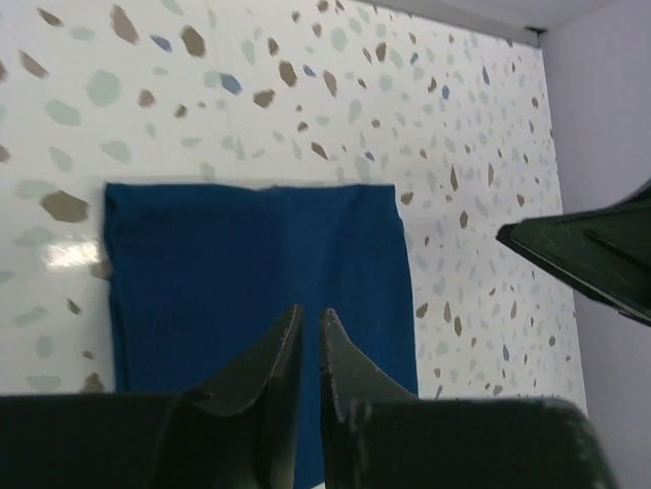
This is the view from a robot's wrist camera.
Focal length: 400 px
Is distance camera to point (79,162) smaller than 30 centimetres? yep
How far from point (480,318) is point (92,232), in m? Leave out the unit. 0.381
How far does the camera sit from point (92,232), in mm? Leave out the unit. 218
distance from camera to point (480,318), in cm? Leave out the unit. 43.8
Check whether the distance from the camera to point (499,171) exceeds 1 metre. nope
